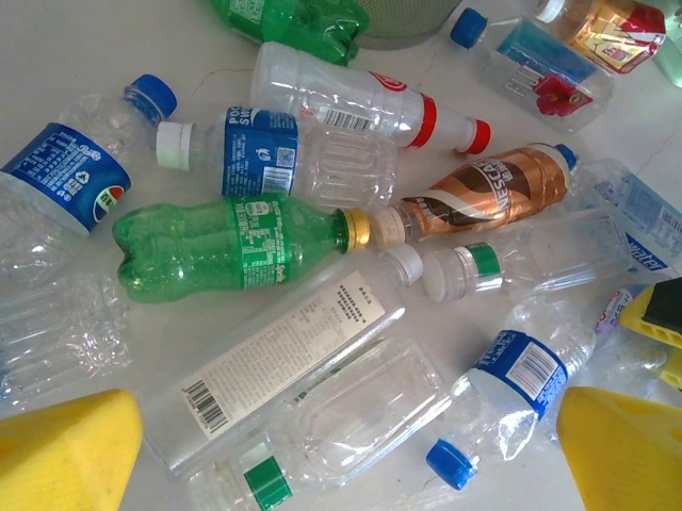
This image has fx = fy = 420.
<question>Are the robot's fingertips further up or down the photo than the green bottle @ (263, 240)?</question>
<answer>In the photo, the robot's fingertips appear further down.</answer>
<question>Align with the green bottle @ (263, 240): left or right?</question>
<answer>Pretty sure it's left.</answer>
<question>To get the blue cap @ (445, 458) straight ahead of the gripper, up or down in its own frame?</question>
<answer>Move the gripper down.</answer>
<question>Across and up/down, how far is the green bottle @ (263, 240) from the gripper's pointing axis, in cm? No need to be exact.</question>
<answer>You'd move 5cm to the left and 3cm down.</answer>
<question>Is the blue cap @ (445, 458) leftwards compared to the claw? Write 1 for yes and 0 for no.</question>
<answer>0</answer>
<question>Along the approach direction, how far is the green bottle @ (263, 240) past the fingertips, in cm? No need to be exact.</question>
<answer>About 16cm, forward only.</answer>
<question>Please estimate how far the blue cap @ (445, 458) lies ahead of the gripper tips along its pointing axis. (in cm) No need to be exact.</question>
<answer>Roughly 12cm.</answer>
